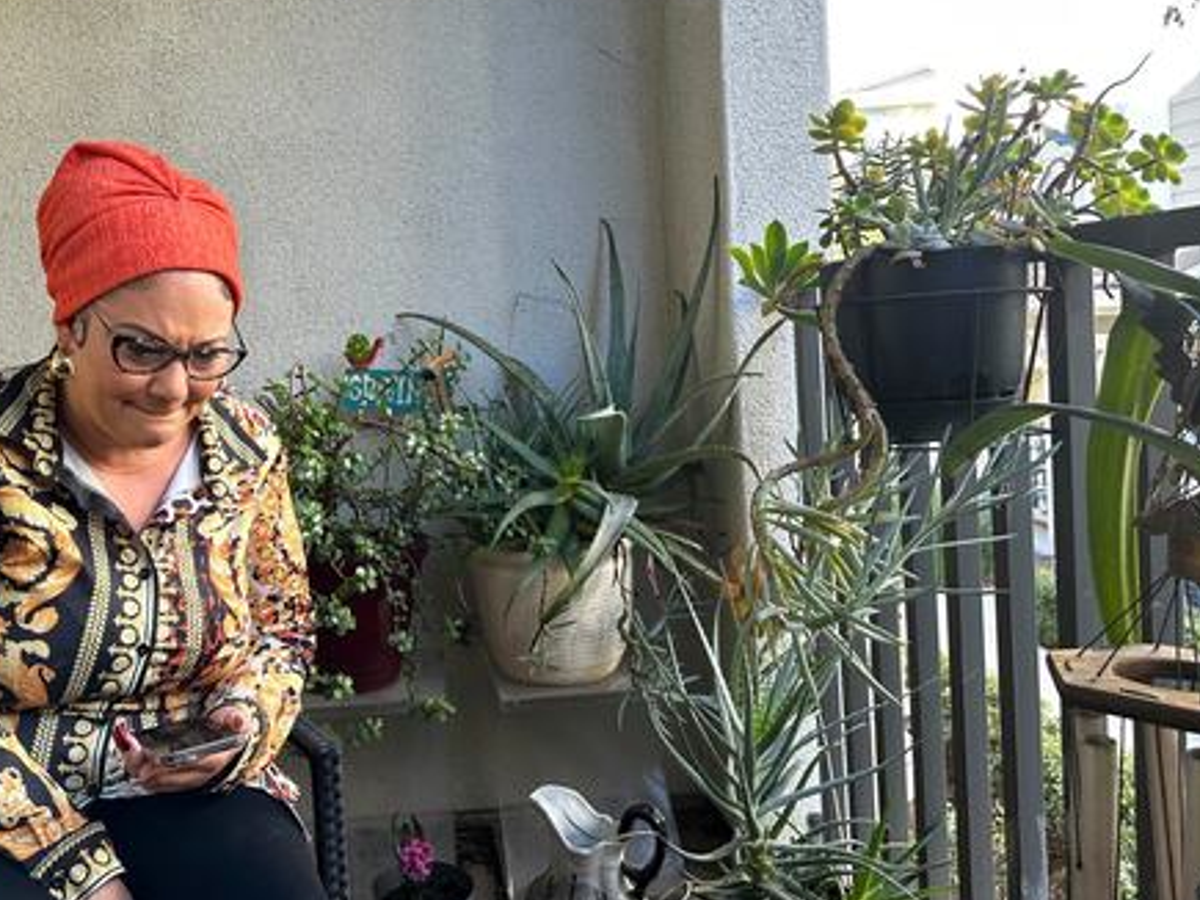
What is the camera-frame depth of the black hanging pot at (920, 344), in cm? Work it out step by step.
Edges: (927, 249), (927, 442)
Actual size across the line of sight ≈ 23.4 cm
Apparent size = 442 - 249 = 193 px
Focal length ≈ 1110 px
Depth = focal length * actual size / apparent size = 1110 * 23.4 / 193 = 134.6 cm
